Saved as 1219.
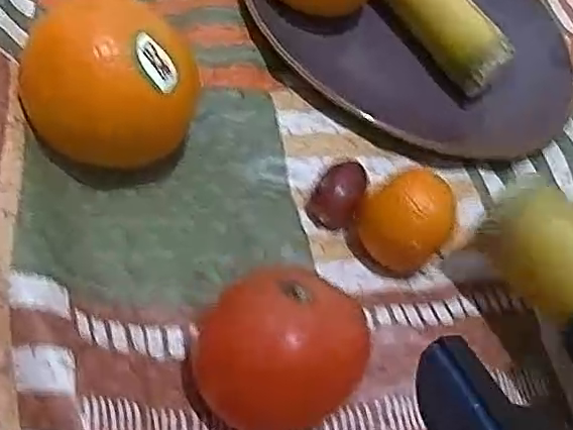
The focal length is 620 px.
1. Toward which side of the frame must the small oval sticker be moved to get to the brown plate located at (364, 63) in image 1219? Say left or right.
Right
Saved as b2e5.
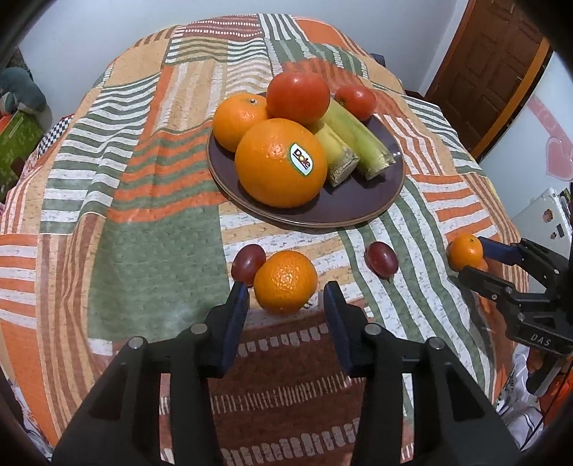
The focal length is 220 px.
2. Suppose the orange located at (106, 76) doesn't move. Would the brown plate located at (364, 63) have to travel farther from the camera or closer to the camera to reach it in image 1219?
Closer
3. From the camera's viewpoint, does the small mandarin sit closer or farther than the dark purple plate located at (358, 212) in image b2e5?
Closer
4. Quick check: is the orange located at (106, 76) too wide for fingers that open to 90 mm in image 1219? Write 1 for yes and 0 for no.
0
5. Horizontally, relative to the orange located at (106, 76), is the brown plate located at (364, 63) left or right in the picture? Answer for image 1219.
Right
